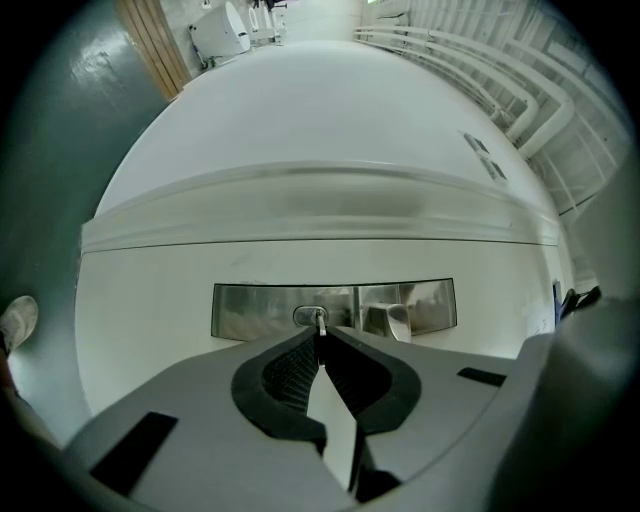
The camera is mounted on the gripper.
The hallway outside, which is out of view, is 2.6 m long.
4 inches — is point (416, 141) closer than that to the camera? -> No.
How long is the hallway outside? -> 2.6 m long
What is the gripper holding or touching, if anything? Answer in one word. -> Key
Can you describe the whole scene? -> A grey and black gripper is in front of a white panel with a shiny metal plate set into it. White pipes or rails run along the upper right, and a dark greenish floor is on the left. Part of a person's shoe shows at the left edge.
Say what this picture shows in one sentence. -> A gripper reaches toward a shiny metal lock plate set in a white surface, with a key at its tip.
Along the viewing direction, how far away is the shiny lock plate at (250, 310)? -> 6.7 inches.
Estimate the true distance between point (409, 256) and the shiny lock plate at (250, 310). -> 8.6 inches.
